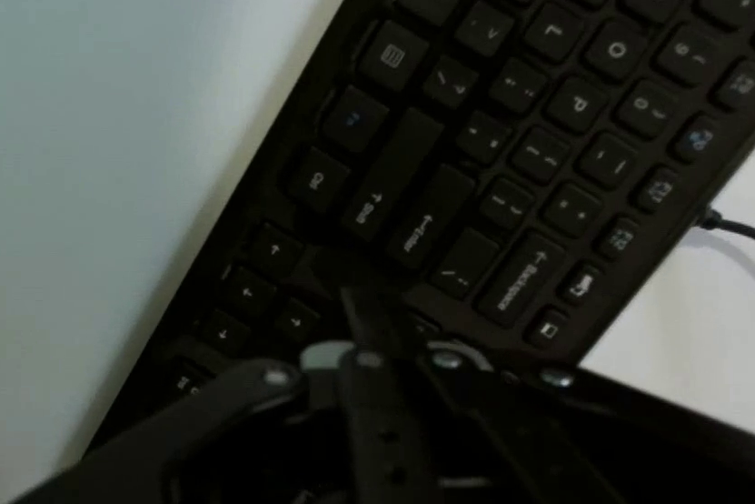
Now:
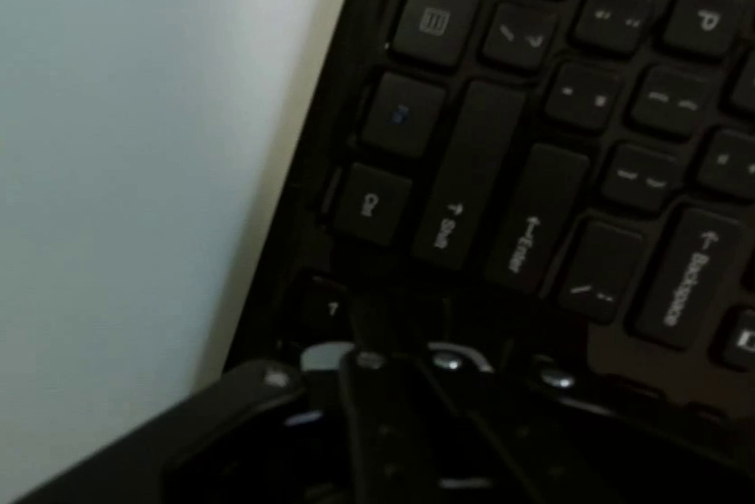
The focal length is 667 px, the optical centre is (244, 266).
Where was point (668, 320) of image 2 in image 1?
[500, 306]
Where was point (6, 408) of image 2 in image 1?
[13, 270]
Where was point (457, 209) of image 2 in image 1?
[377, 198]
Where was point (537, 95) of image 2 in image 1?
[452, 128]
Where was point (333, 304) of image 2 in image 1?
[275, 246]
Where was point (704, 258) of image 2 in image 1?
[534, 269]
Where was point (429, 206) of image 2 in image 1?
[359, 191]
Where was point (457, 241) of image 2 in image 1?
[372, 220]
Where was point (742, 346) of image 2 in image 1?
[543, 333]
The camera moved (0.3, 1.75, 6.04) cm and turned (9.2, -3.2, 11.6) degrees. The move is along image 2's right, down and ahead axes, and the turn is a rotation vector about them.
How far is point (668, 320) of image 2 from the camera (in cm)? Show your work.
Match in image 1: (500, 306)
Lens distortion: small
With the camera's turn undone = (500, 306) rotated by (-9.2, 3.2, -11.6) degrees = (562, 358)
Disparity in x = 562 - 668 = -106 px
Pixels from centre = 562 - 244 = 318 px
Depth = (focal length * move right - pixels from centre * move ahead) / disparity = (667 * 0.3 - 318 * 6.04) / (-106) = (200.1 - 1920.72) / (-106) = -1720.62 / (-106) = 16.2 cm
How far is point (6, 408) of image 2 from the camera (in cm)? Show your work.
Match in image 1: (13, 270)
Lens distortion: small
With the camera's turn undone = (13, 270) rotated by (-9.2, 3.2, -11.6) degrees = (66, 420)
Disparity in x = 66 - 6 = 60 px
Pixels from centre = 66 - 244 = -178 px
Depth = (focal length * move right - pixels from centre * move ahead) / disparity = (667 * 0.3 - (-178) * 6.04) / 60 = (200.1 - (-1075.12)) / 60 = 1275.22 / 60 = 21.3 cm
